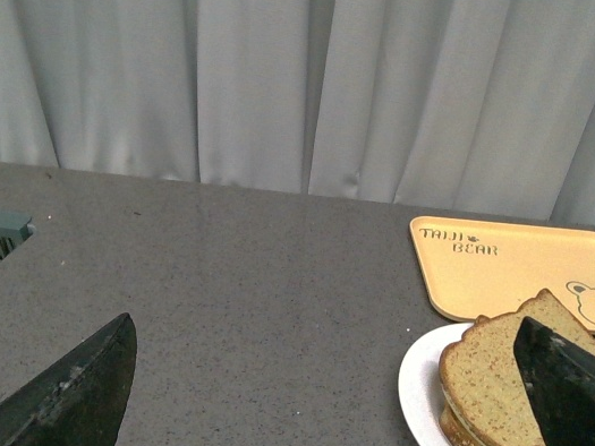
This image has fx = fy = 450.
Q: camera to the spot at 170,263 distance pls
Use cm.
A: It's 57.0 centimetres away.
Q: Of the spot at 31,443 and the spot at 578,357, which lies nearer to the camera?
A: The spot at 31,443 is closest.
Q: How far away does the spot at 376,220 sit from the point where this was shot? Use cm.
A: About 70.5 centimetres.
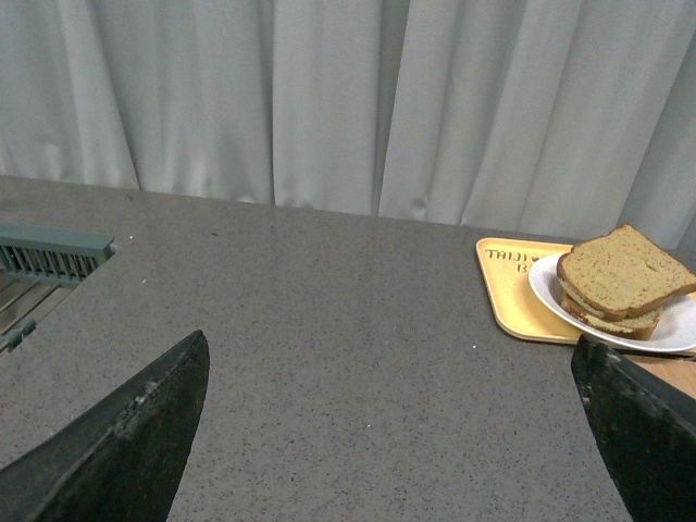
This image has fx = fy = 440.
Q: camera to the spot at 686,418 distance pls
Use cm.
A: It's 7.1 centimetres away.
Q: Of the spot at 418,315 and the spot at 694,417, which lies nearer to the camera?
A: The spot at 694,417 is closest.
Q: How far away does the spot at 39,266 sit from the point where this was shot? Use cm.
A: About 66.7 centimetres.
